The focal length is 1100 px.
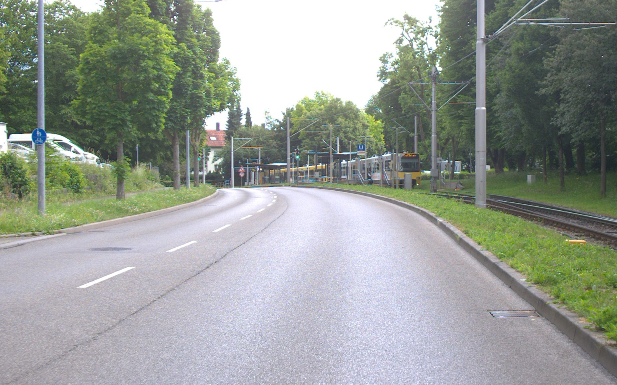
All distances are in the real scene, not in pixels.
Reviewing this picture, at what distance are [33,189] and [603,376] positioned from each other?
32145 mm

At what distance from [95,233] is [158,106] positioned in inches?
444

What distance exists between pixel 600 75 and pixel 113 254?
3350 cm

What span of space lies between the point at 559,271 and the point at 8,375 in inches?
316

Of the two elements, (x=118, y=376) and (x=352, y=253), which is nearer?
(x=118, y=376)

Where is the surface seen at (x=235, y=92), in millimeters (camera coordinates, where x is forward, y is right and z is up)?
(62360, -4007, 5390)

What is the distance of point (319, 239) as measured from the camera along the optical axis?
76.1 ft

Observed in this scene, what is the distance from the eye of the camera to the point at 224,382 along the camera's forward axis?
7849mm

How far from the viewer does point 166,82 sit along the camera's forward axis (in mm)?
37938

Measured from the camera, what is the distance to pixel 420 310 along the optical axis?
11.6 m

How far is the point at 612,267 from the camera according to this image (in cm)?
1448

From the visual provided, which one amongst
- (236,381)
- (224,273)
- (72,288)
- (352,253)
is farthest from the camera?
(352,253)

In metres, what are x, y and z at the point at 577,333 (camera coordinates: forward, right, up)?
(9.74, 2.40, -1.27)

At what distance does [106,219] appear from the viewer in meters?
29.1

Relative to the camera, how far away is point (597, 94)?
49440 millimetres

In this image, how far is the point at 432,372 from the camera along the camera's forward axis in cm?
827

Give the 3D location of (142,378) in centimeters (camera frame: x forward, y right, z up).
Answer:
(796, -119, -137)

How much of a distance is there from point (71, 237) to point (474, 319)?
1522 cm

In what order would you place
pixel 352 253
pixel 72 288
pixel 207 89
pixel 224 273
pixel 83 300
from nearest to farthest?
pixel 83 300 < pixel 72 288 < pixel 224 273 < pixel 352 253 < pixel 207 89

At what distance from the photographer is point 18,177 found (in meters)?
38.2

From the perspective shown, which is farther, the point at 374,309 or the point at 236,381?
the point at 374,309

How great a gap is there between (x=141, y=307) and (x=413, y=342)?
3.67m

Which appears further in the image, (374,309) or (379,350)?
(374,309)
